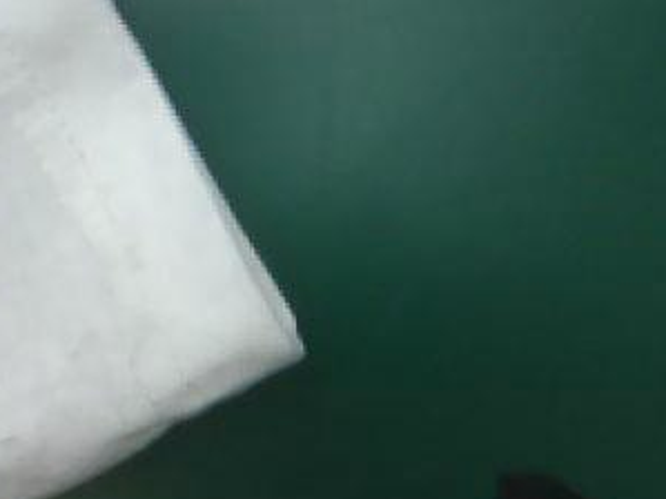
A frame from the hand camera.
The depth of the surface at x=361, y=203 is 6 inches.
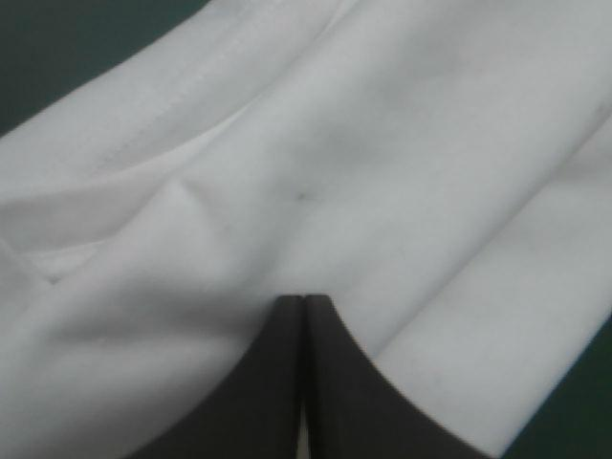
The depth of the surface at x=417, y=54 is 5 inches.
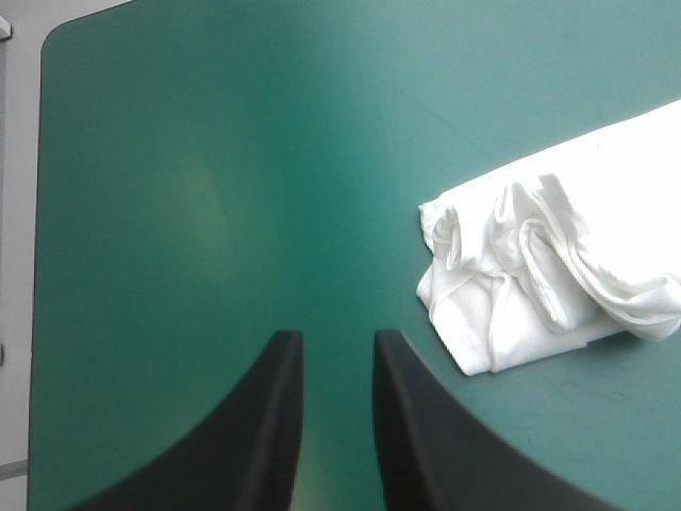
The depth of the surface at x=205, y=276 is 18 inches.
